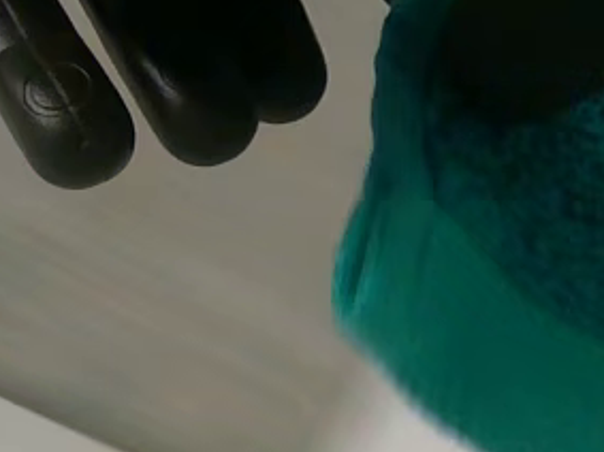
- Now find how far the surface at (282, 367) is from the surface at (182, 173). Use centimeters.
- 17.3 cm.
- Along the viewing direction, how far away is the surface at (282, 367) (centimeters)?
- 66.5 cm.
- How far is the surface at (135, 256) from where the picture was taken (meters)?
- 0.626 m.
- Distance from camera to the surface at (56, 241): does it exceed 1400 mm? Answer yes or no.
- No.
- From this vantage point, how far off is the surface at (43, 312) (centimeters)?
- 62.7 cm.
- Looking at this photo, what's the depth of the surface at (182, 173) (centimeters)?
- 61.6 cm.
